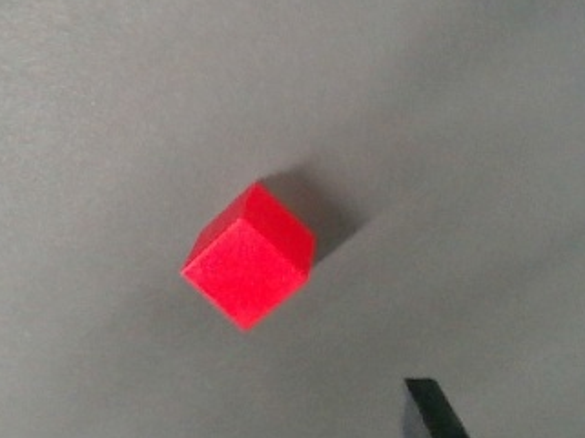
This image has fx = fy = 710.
Query: What's the depth to point <99, 400>? Use cm.
Result: Looks like 34.0 cm.
Query: Tell me which of point <92, 121> and point <8, 318> is more distant from the lens.
Result: Farther: point <8, 318>
Query: Say the depth of point <533, 298>. Use cm.
Result: I'd say 29.7 cm.
Query: Does the gap between the lens and point <467, 241> exceed 60 cm?
Result: No
Query: 60 cm: is point <108, 232> farther than that from the camera?
Result: No
Query: Report the depth value at point <533, 376>. Use cm.
Result: Roughly 31.2 cm.
